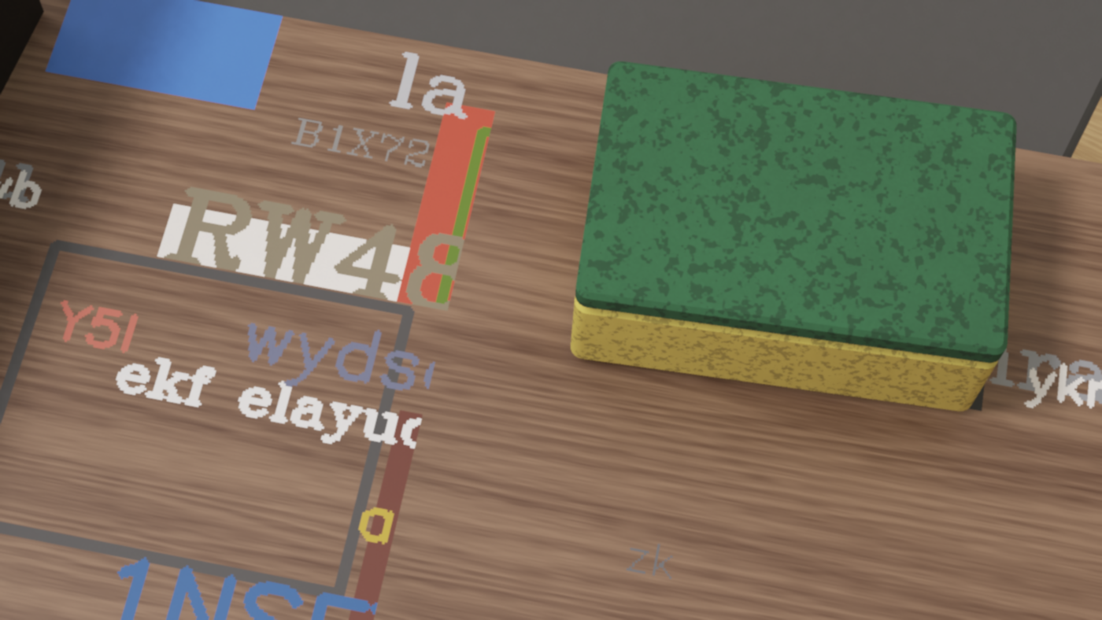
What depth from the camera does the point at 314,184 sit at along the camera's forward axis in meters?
0.416

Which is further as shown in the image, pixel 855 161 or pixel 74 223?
pixel 74 223

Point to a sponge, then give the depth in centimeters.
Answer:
(797,237), 37.7 centimeters

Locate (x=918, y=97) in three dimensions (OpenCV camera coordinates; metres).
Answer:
(0.084, -0.048, 0.430)

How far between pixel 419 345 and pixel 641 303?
5.5cm

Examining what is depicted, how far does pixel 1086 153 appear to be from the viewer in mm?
1357

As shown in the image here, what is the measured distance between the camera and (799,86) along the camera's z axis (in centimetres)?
39.1

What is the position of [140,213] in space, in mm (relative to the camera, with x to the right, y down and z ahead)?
(-89, -21, 412)

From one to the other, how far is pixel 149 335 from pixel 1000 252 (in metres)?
0.177

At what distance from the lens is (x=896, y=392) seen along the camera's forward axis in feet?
1.282

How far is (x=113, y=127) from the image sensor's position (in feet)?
1.379

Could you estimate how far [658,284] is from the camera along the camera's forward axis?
371 millimetres

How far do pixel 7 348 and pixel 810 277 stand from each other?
168 mm

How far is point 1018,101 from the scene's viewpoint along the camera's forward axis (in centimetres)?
43.0

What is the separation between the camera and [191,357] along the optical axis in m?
0.398

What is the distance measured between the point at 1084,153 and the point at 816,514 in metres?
1.036

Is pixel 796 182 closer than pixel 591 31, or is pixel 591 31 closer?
pixel 796 182
